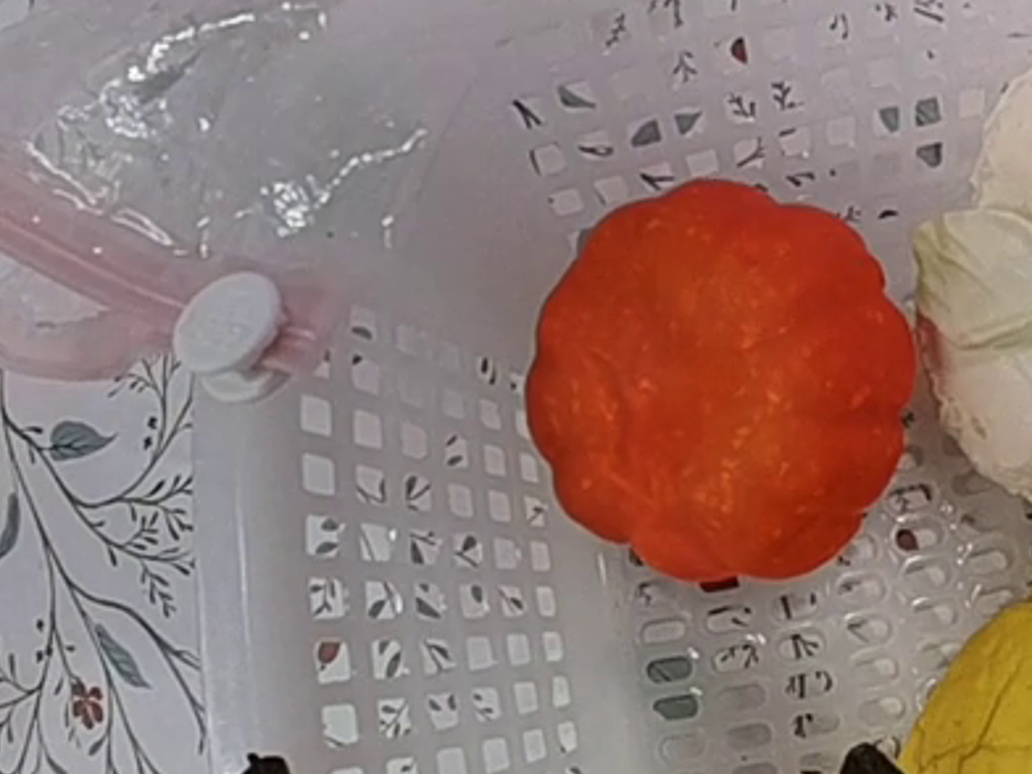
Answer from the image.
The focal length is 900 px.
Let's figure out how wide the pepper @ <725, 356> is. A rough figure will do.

7cm

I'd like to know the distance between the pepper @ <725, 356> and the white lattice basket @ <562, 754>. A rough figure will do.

10cm

